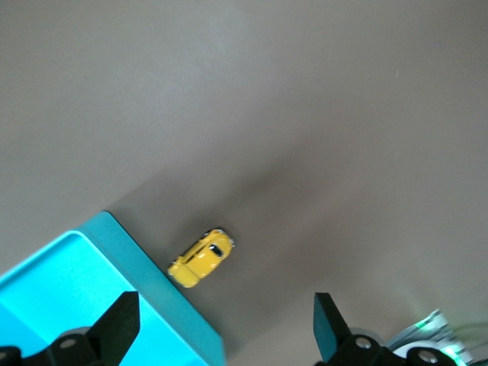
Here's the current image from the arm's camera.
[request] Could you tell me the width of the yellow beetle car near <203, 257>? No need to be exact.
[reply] 0.05m
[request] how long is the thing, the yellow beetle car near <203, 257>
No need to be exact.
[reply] 0.10m
